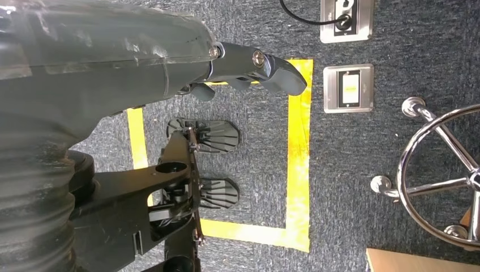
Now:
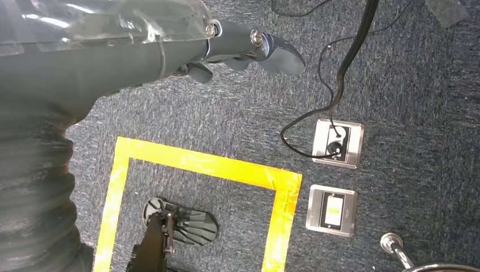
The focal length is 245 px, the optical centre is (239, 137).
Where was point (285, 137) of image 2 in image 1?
[288, 23]
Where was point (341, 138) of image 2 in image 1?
[349, 7]
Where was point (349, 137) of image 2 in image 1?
[358, 5]
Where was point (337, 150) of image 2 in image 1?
[347, 23]
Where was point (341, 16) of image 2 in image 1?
out of view
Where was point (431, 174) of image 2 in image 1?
[454, 24]
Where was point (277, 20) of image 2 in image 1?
out of view
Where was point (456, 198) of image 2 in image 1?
out of view
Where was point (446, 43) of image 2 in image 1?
out of view
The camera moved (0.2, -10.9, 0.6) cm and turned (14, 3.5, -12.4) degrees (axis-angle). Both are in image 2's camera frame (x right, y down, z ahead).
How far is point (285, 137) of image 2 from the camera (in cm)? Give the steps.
In image 1: (288, 23)
Lens distortion: small
Corrected for the turn = (288, 23) rotated by (-14, -3.5, 12.4) degrees = (285, 100)
Shift in y = 100 - 137 = -37 px
Pixels from centre = 100 - 137 = -37 px
Depth = (focal length × move down - pixels from centre × move ahead) / shift = (245 × (-10.9) - (-37) × 0.6) / (-37) = (-2670.5 - (-22.2)) / (-37) = -2648.3 / (-37) = 71.6 cm
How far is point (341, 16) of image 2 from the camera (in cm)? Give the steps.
In image 1: out of view, so can't triangulate
Depth by eye ≈ 67.8 cm
